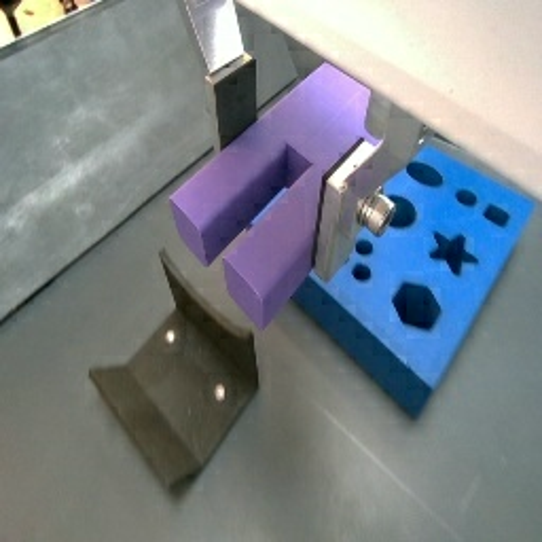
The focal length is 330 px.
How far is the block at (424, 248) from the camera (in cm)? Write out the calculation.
Actual span ≈ 23.6 cm
Opposite edges: (354, 358), (476, 169)
Span in pixels = √((476 - 354)² + (358 - 169)²) = 225 px
Depth = focal length × actual span / span in pixels = 330 × 23.6 / 225 = 34.6 cm
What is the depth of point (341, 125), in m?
0.149
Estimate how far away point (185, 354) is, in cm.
34.3
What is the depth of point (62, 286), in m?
0.411
